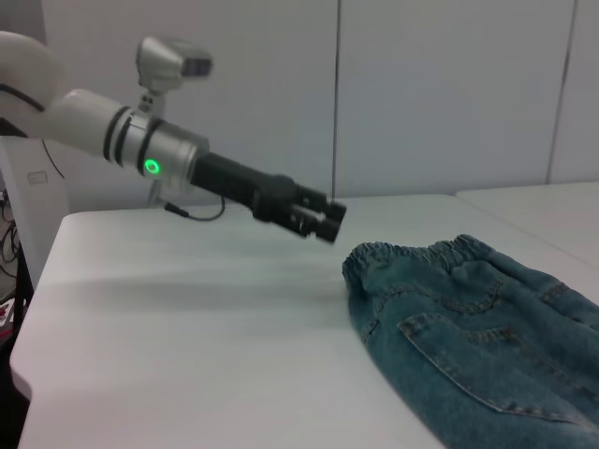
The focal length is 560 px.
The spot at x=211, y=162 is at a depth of 19.3 inches.
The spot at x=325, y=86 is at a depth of 31.7 inches.
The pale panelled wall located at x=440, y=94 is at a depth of 33.6 inches.
